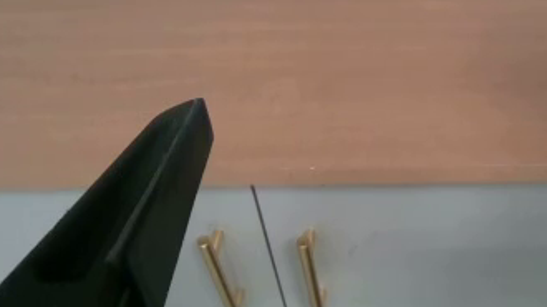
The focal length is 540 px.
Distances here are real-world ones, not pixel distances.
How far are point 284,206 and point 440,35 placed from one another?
224mm

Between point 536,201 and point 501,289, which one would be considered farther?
point 501,289

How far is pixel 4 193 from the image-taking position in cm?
44.5

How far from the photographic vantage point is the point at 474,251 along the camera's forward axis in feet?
1.532

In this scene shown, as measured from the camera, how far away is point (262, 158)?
414 millimetres

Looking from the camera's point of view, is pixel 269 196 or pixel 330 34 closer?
pixel 269 196

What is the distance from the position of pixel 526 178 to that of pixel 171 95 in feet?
0.983

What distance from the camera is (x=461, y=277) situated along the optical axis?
1.659 ft

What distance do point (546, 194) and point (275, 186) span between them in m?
0.209

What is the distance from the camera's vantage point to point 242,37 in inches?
21.28

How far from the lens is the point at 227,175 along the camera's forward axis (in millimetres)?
412

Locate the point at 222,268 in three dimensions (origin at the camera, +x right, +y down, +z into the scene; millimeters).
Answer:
(-44, 105, 520)

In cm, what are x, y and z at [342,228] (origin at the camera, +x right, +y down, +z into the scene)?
(5.8, 6.2, 45.5)

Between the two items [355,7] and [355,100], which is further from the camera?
[355,7]

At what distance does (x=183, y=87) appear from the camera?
494mm

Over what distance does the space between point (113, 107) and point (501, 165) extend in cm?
32.0

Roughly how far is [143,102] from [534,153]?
322mm

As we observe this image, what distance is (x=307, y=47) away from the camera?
514 mm

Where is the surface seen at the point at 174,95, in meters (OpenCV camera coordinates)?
(-0.082, -0.050, 0.487)

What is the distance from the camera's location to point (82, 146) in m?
0.455

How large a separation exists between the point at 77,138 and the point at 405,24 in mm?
310
